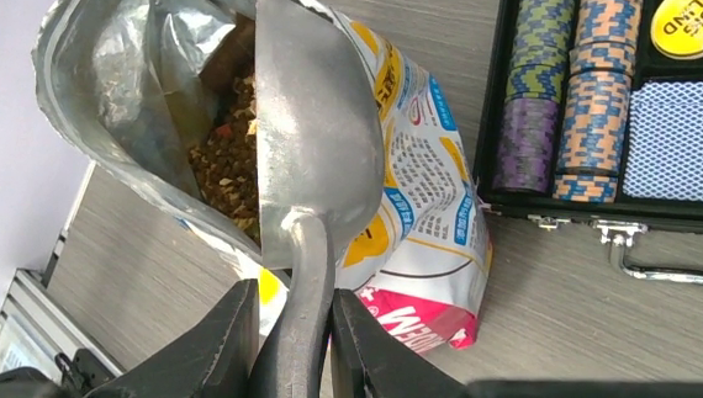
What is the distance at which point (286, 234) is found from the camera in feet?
0.496

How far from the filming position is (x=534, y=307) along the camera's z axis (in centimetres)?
41.5

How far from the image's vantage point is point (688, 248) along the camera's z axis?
376mm

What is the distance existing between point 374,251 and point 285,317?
13.6cm

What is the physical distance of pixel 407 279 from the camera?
11.51 inches

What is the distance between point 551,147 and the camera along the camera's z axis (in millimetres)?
402

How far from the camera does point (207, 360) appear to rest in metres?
0.088

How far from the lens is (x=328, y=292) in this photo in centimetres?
13.2

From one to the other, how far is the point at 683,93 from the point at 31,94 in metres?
0.740

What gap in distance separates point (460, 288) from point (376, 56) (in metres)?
0.142

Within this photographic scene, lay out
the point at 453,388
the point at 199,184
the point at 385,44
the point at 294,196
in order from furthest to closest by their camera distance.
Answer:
1. the point at 199,184
2. the point at 385,44
3. the point at 294,196
4. the point at 453,388

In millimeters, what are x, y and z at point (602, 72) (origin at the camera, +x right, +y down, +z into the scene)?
(169, -85, 383)

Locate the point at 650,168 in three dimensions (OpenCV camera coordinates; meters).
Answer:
(0.196, -0.019, 0.372)

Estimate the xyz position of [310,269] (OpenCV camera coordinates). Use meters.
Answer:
(-0.011, 0.018, 0.136)

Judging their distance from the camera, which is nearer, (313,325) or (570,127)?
(313,325)

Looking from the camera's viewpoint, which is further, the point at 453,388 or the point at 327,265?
the point at 327,265

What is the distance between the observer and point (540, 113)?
0.400 metres

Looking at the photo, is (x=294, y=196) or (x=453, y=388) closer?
(x=453, y=388)

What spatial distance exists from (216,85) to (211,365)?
0.320 m

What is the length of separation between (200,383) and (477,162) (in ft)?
1.204

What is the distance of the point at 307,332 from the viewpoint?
11.9 cm

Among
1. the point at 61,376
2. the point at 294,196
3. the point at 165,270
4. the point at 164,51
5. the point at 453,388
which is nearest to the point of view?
the point at 453,388

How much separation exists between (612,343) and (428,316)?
15.8cm
